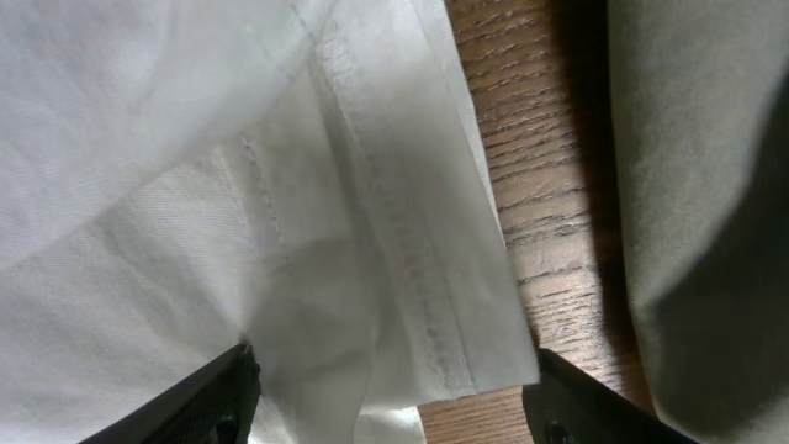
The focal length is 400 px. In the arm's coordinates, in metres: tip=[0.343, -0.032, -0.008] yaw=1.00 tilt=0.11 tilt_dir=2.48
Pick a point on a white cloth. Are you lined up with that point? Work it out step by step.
White cloth: pixel (244, 196)
Where the gripper would land: (390, 367)
Gap right in the picture ≈ -0.031 m
Gap up in the picture ≈ 0.041 m
Picture right, in the arm's axes = (cos(yaw), sin(yaw)) = (cos(1.00), sin(1.00)) = (0.540, 0.841)
Picture up, in the arm's axes = (-sin(yaw), cos(yaw)) = (-0.841, 0.540)
Move = gap right × picture right + gap up × picture up = -0.031 × (0.540, 0.841) + 0.041 × (-0.841, 0.540) = (-0.051, -0.004) m
Goal = tip + move = (0.343, -0.032) + (-0.051, -0.004) = (0.292, -0.036) m
Length of the move = √((-0.051)² + (-0.004)²) = 0.051 m
Lined up (within 0.02 m)? 0.051 ≥ 0.02, so no
